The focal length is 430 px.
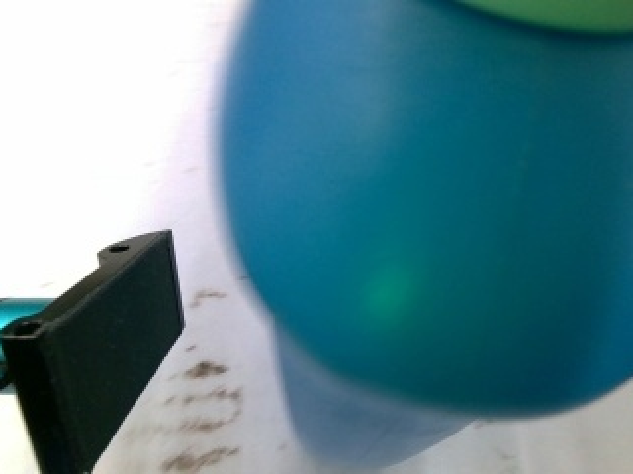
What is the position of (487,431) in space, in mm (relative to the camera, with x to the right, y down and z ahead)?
(71, 81, 173)

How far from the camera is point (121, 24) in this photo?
0.29 metres

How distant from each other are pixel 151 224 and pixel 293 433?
12.2 centimetres

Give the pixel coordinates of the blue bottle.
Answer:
[481, 208]

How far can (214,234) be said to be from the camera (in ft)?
0.71

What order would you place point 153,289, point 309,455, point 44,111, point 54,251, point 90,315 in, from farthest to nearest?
point 44,111 > point 54,251 > point 309,455 > point 153,289 > point 90,315

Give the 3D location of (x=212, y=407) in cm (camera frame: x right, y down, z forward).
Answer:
(-4.2, 7.0, 17.8)

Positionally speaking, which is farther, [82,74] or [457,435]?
[82,74]

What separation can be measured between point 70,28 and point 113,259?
276mm

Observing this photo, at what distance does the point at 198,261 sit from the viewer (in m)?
0.21

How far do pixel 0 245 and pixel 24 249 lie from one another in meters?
0.01

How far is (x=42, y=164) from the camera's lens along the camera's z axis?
23.7cm

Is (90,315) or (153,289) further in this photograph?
(153,289)

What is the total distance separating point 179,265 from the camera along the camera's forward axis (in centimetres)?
20.9

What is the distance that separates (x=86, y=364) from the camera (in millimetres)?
68

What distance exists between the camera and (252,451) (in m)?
0.17

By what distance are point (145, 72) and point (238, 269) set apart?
0.15m

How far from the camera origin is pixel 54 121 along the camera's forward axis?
0.824 ft
